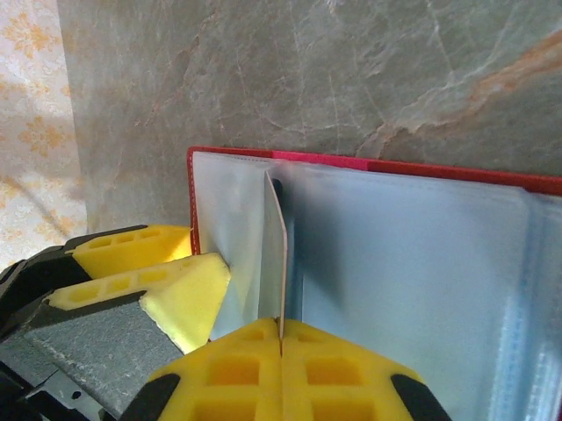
Which of these is closer to the viewer: the thin pale plastic card @ (275, 254) or the spot at (161, 53)?
Depth-wise, of the thin pale plastic card @ (275, 254) and the spot at (161, 53), the nearer is the thin pale plastic card @ (275, 254).
The spot at (68, 275) vs the spot at (409, 256): is the first one nearer the camera?
nope
In the actual world, the spot at (409, 256) is how far from the thin pale plastic card @ (275, 254)? Give it in centimetres. Roughly is fine.
The vector from the spot at (409, 256) to the thin pale plastic card @ (275, 254) has a length of 4 cm.
Okay, the spot at (473, 107) versus the spot at (84, 33): which one's closer to the camera?
Checking the spot at (473, 107) against the spot at (84, 33), the one with less depth is the spot at (473, 107).
